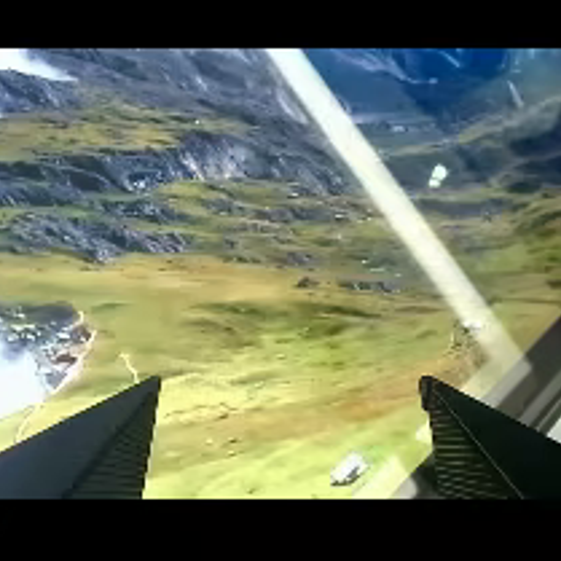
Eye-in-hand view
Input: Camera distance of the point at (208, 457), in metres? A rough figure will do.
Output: The estimated depth of the point at (208, 457) from the camera is 0.45 m.
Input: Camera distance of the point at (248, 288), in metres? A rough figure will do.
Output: The estimated depth of the point at (248, 288) from the camera is 0.50 m.
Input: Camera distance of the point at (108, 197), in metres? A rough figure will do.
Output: The estimated depth of the point at (108, 197) from the camera is 0.48 m.
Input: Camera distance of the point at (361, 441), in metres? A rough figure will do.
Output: The estimated depth of the point at (361, 441) from the camera is 0.50 m.
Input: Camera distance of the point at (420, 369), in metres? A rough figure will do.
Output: The estimated depth of the point at (420, 369) from the camera is 0.54 m.
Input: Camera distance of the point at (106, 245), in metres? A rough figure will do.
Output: The estimated depth of the point at (106, 245) from the camera is 0.47 m.
